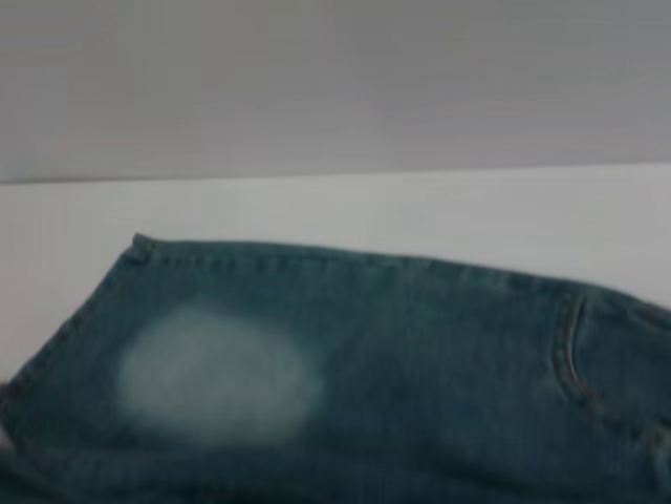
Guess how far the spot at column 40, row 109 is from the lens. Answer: 58.2 cm
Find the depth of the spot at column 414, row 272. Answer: 42.1 cm
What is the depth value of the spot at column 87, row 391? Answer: 46.3 cm
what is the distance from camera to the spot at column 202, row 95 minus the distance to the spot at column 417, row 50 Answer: 9.3 cm
